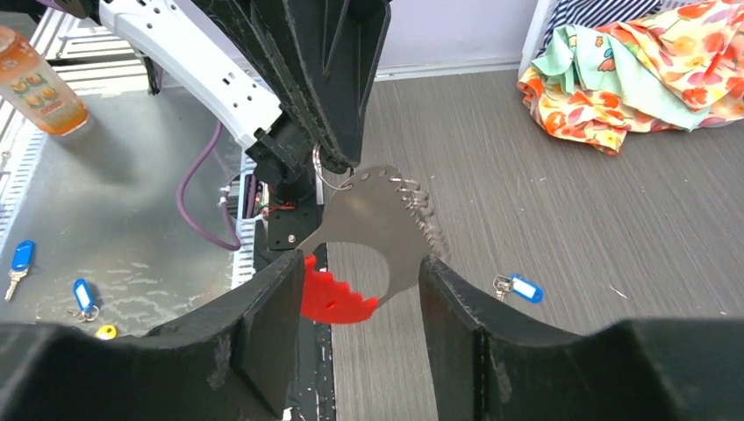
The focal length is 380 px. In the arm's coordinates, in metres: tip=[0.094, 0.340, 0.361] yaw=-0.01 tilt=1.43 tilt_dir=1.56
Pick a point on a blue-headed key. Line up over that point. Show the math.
Blue-headed key: pixel (523, 288)
Where the gripper would land: (365, 387)
Offset right in the picture ≈ 0.204 m
Offset up in the picture ≈ 0.115 m
Picture right, in the arm's axes = (cos(yaw), sin(yaw)) = (cos(-0.01), sin(-0.01)) = (1.000, -0.010)
Picture up, in the arm's axes = (-sin(yaw), cos(yaw)) = (0.010, 1.000)
Move = offset right * picture right + offset up * picture up = 0.204 * (1.000, -0.010) + 0.115 * (0.010, 1.000) = (0.205, 0.113) m
Target = tip + move = (0.094, 0.340) + (0.205, 0.113) = (0.299, 0.453) m
Length of the move = sqrt(0.205^2 + 0.113^2) = 0.234 m
Lined up already (within 0.02 m)? 0.234 >= 0.02, so no
